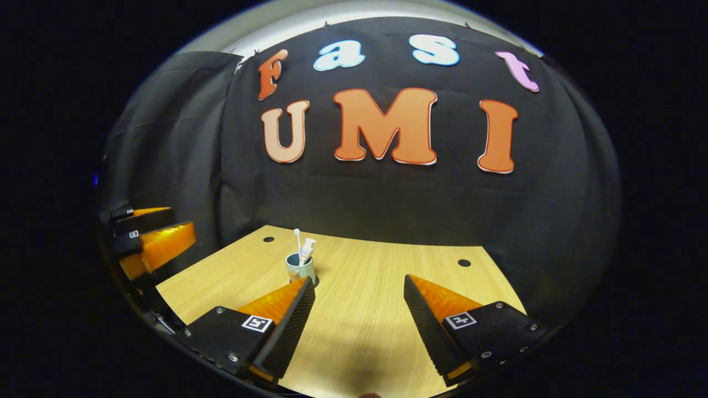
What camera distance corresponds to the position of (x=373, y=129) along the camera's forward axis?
47.8 centimetres

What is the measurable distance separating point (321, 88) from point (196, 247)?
85.4cm

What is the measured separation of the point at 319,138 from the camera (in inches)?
21.31

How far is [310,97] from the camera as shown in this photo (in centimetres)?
47.6

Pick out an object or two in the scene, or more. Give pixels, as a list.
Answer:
- desk [381, 309]

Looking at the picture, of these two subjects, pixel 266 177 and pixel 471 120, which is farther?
pixel 266 177

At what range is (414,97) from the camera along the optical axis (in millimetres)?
395

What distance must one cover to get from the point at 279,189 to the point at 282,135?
0.787 feet

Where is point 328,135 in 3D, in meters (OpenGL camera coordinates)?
(-0.069, 0.294, -0.527)

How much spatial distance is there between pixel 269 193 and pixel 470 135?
758 mm

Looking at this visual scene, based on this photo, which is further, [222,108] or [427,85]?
[222,108]

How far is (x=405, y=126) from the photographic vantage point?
17.56 inches

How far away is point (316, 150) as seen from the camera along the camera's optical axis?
1.844ft

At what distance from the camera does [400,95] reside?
1.320 feet

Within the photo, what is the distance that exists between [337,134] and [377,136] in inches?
5.02

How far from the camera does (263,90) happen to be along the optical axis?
499mm

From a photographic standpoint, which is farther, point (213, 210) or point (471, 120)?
point (213, 210)

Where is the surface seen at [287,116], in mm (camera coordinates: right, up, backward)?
(-224, 400, -529)
